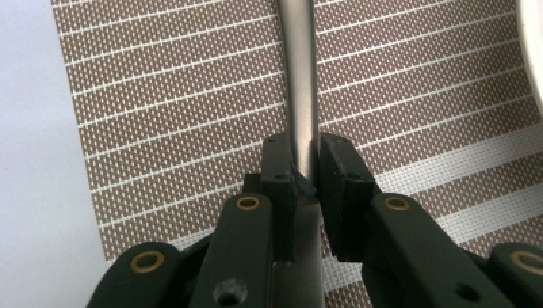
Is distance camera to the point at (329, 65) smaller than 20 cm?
Yep

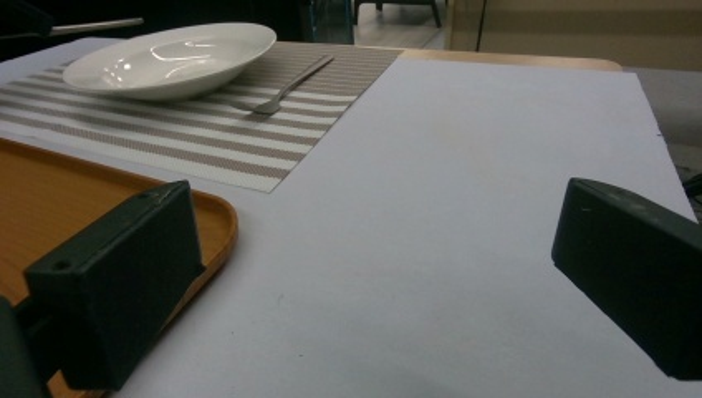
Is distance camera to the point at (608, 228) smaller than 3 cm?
Nope

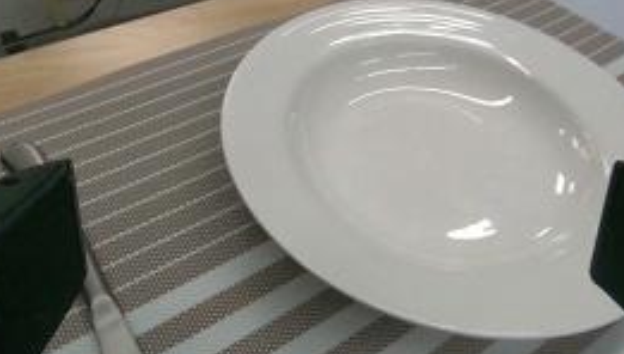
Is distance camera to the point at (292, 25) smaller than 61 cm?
Yep

